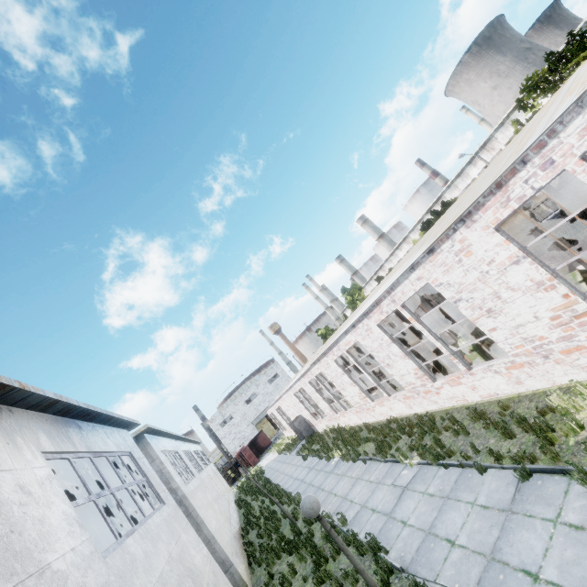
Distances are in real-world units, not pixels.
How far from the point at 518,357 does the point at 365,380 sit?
24011 millimetres

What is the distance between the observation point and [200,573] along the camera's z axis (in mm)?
8078

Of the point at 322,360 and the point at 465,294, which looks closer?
the point at 465,294

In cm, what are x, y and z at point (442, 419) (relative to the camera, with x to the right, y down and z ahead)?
(571, 483, 1124)

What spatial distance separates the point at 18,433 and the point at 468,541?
893cm

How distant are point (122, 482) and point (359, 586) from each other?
6.76 meters

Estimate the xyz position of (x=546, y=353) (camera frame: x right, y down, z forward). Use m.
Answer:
(6.66, 1.58, 7.73)

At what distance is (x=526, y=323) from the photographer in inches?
302

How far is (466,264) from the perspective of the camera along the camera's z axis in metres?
7.99

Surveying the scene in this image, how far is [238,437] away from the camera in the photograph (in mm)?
58375

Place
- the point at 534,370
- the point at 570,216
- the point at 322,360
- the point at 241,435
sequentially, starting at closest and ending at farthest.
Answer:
the point at 570,216
the point at 534,370
the point at 322,360
the point at 241,435

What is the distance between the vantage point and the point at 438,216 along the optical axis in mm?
24875

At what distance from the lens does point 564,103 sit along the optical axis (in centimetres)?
561

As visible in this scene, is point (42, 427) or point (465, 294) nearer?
point (42, 427)

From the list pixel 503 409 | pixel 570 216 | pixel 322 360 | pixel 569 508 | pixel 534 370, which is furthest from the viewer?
pixel 322 360

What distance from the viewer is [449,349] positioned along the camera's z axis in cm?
1028

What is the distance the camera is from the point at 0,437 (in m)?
4.45

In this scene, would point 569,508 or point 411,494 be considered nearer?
point 569,508

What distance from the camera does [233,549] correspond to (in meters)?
14.1

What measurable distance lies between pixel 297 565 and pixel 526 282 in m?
12.4

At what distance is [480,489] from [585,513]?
2460mm

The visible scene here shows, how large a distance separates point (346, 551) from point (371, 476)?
8.97m

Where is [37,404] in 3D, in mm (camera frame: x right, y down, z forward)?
(-5060, 2200, 5793)
